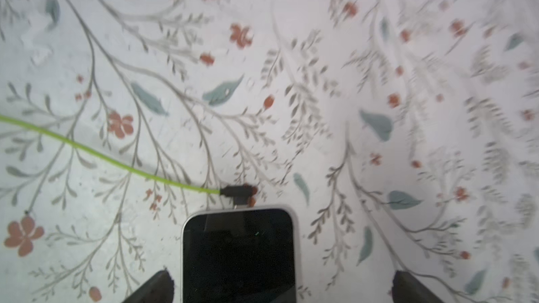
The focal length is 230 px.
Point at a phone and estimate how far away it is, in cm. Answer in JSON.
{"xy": [238, 281], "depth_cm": 14.8}
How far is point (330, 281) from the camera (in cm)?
16.4
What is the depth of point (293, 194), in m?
0.163
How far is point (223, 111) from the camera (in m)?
0.156
